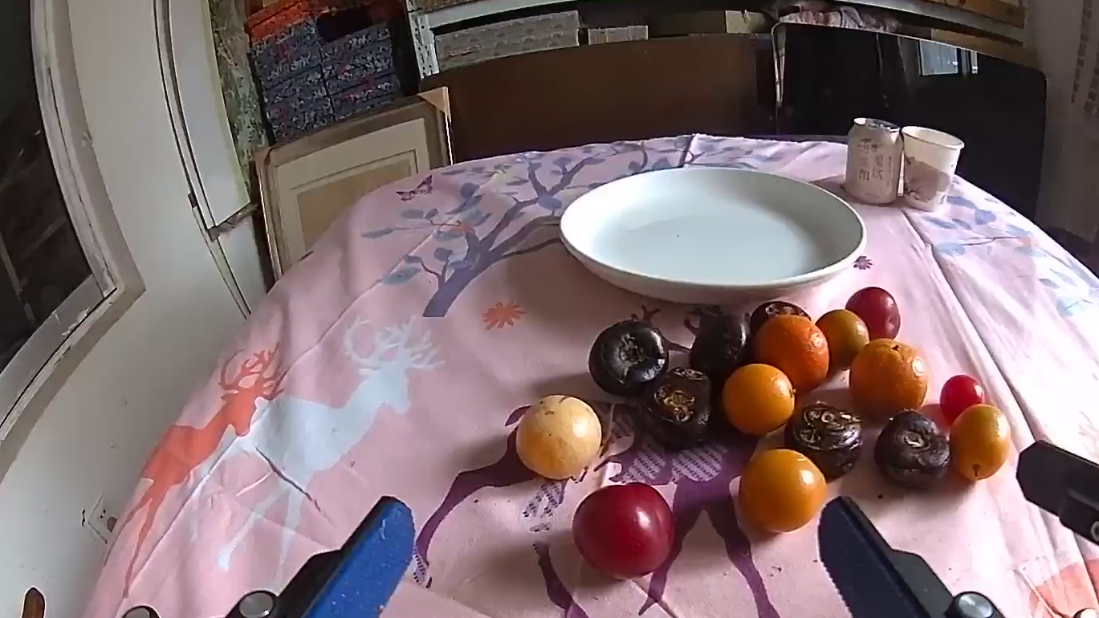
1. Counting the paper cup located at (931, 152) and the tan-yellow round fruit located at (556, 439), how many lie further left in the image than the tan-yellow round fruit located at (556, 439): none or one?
none
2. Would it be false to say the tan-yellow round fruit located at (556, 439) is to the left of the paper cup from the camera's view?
no
